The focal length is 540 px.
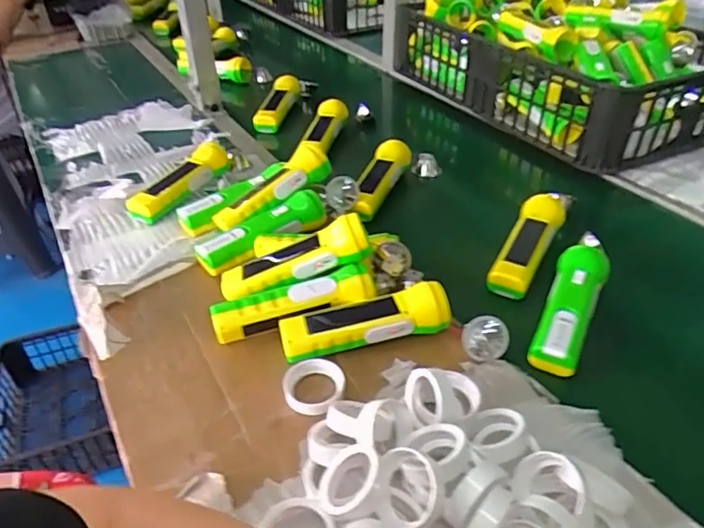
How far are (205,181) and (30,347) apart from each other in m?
0.837

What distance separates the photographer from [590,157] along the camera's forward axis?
0.707m

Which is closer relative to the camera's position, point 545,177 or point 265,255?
point 265,255

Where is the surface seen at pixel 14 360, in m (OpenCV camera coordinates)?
(-0.768, 0.219, 1.236)

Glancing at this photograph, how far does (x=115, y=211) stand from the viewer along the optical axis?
0.683m

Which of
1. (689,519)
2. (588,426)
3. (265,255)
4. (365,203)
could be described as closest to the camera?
(689,519)

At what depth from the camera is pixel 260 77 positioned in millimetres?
952

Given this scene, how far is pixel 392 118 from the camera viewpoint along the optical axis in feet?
3.487

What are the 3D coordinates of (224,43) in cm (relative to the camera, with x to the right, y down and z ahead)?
(-23.4, -40.4, 99.5)

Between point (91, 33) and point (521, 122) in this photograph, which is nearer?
point (521, 122)

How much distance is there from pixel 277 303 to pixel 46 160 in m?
0.450

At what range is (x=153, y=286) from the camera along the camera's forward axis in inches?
23.66

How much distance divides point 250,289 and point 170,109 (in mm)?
436

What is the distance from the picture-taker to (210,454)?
44.4 centimetres

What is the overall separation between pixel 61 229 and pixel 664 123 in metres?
0.765

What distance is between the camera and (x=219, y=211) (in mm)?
652

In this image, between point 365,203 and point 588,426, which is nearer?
point 588,426

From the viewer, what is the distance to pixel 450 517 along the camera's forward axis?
14.45 inches

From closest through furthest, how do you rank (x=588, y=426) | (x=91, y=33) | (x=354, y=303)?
(x=588, y=426) < (x=354, y=303) < (x=91, y=33)

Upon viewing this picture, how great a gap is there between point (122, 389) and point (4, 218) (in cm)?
103.2

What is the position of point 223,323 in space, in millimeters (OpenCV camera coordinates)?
(-121, 56, 514)

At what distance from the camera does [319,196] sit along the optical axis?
26.72 inches

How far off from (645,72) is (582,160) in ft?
0.472
